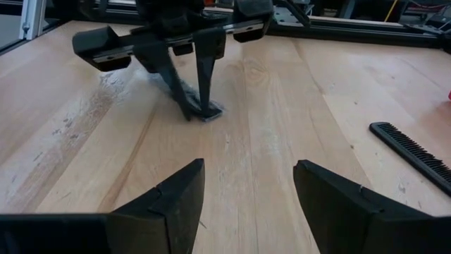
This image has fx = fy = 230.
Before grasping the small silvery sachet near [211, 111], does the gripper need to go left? Yes
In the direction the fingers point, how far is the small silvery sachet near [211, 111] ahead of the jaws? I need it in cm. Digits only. 13.2
